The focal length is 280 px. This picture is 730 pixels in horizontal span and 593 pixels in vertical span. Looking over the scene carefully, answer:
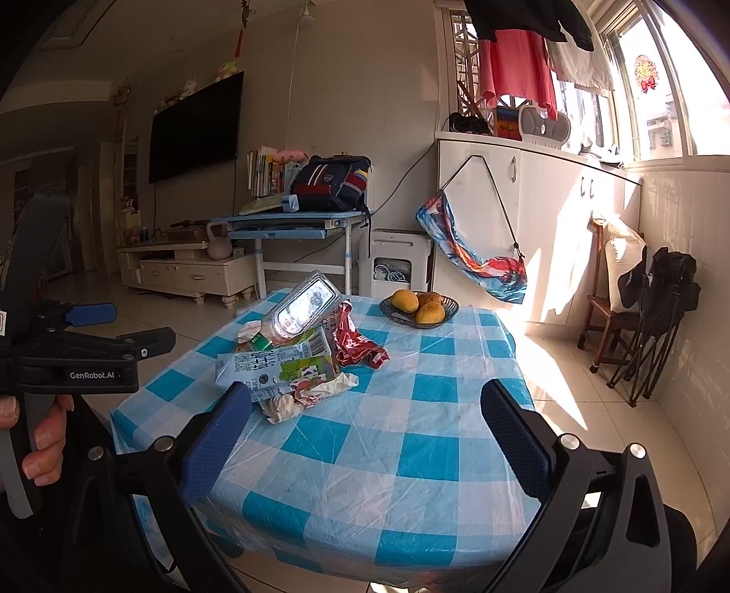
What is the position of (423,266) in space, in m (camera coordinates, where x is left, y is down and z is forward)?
(-0.296, -0.203, 1.382)

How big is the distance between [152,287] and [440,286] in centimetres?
217.9

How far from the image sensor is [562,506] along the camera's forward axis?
0.040m

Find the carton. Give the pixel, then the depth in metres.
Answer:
(278, 365), 0.270 metres

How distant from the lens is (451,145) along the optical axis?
3.720ft

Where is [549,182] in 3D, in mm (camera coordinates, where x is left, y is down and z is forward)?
(-897, -603, 1046)

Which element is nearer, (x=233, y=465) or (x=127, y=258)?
(x=233, y=465)

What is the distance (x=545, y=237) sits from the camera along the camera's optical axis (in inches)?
45.15

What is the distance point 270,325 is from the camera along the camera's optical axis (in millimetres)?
333

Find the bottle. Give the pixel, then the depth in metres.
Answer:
[304, 308], 0.353 metres

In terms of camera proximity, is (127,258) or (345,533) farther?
(127,258)

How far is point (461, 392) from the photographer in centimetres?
32.3

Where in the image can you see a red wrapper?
(358, 347)

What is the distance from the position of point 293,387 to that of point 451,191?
123.1 centimetres

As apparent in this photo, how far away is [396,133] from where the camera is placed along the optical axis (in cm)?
138.1

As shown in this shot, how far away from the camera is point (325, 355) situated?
276 millimetres

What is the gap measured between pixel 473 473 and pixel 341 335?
23.6 cm

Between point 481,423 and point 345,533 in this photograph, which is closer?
point 345,533

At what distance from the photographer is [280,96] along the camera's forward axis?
1425mm

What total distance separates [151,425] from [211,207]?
6.923 ft
